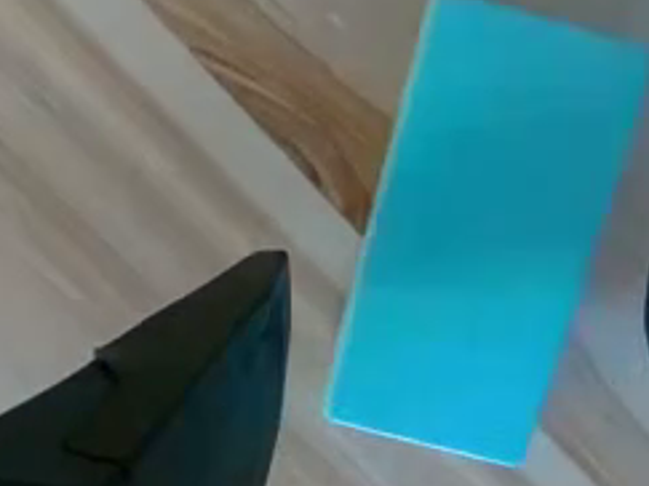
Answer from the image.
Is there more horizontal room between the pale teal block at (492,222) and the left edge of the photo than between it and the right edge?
yes
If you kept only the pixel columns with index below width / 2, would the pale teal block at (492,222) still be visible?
no
